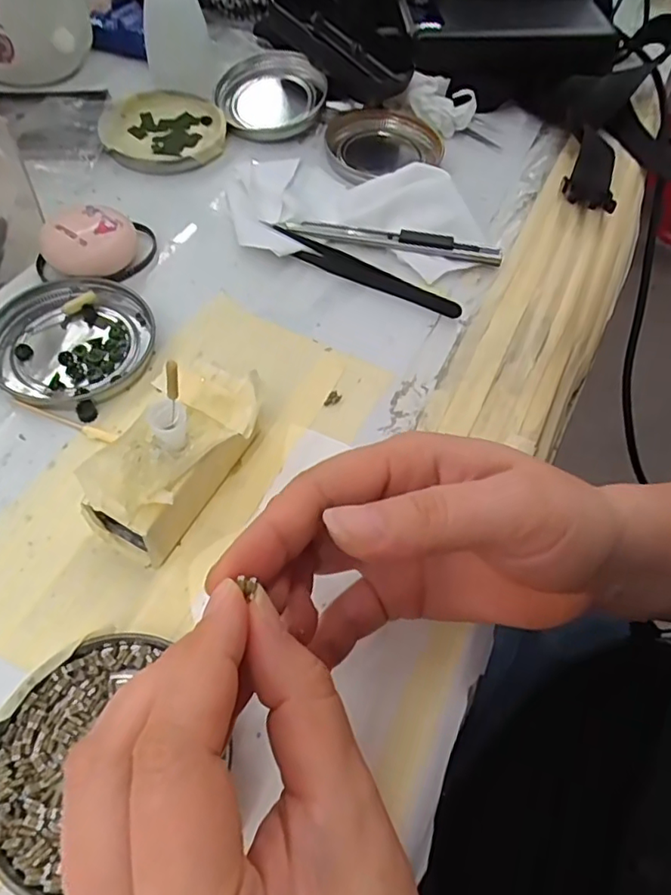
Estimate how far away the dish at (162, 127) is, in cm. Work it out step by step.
Edge pixels: (98, 131), (226, 131)
True size across the view: about 8.5 cm
Size in pixels = 226 - 98 = 128 px
Focal length: about 580 px
Depth = focal length * true size / size in pixels = 580 * 8.5 / 128 = 38.5 cm
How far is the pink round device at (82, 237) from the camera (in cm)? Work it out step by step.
Edge pixels: (39, 241), (137, 241)
True size across the view: about 5.3 cm
Size in pixels = 137 - 39 = 98 px
Depth = focal length * true size / size in pixels = 580 * 5.3 / 98 = 31.4 cm
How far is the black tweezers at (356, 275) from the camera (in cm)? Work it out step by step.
Edge pixels: (273, 228), (462, 310)
True size across the view: about 11.6 cm
Size in pixels = sqrt((462 - 273)^2 + (310 - 228)^2) = 206 px
Depth = focal length * true size / size in pixels = 580 * 11.6 / 206 = 32.7 cm
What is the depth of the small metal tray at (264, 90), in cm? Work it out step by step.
Edge pixels: (214, 96), (326, 96)
True size across the view: about 7.8 cm
Size in pixels = 326 - 214 = 112 px
Depth = focal length * true size / size in pixels = 580 * 7.8 / 112 = 40.4 cm
